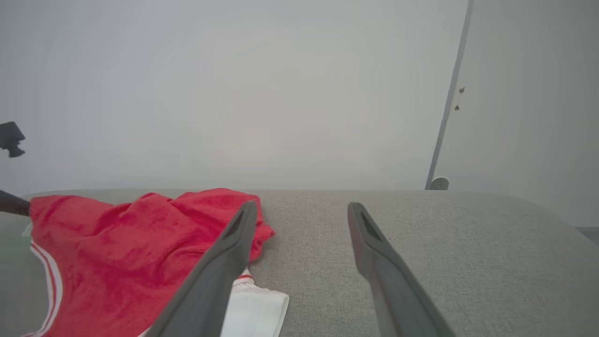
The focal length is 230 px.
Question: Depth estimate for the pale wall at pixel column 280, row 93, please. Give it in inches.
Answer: 18.9

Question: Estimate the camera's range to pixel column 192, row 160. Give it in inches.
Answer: 23.0

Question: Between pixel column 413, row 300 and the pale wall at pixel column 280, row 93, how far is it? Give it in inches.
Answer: 18.3

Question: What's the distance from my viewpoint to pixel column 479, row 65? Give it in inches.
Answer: 17.2

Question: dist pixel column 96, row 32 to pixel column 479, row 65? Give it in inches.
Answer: 30.0

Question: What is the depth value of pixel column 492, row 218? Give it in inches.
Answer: 12.3

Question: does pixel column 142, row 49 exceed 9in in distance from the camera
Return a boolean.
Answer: True

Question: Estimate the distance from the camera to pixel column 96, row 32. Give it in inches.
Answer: 17.7

